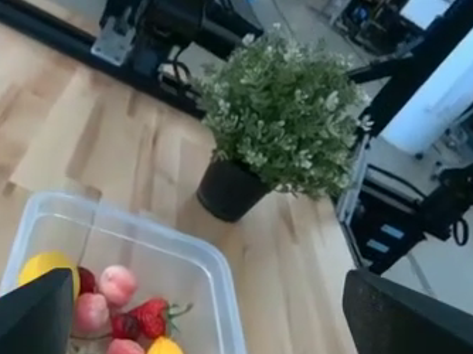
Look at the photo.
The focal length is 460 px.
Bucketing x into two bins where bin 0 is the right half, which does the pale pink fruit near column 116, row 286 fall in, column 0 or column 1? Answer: Column 1
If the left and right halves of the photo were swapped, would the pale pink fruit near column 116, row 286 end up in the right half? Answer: Yes
